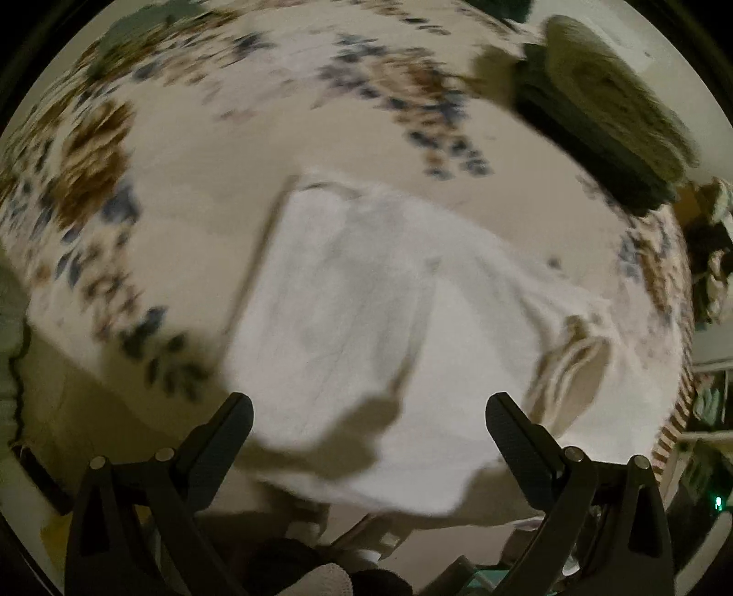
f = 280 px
Along the viewing direction, how far away is the white pants seen at (367, 321)? Use cm. Say it as you would aloud.
Seventeen centimetres.
Need depth of the spot at pixel (190, 274) from the camera. Use cm. Say it as you would aloud.
Sixteen centimetres.
Report the depth value at the spot at pixel (474, 430). Use cm. Say it as you would aloud.
Eighteen centimetres.
For this image, determine the depth of the spot at pixel (258, 273). Use cm. Say it as you would aloud.
Sixteen centimetres.
In this picture, how far from the camera is the flowered bedspread seen at (193, 183)? Use cm. Say it as you would aloud.
Sixteen centimetres.
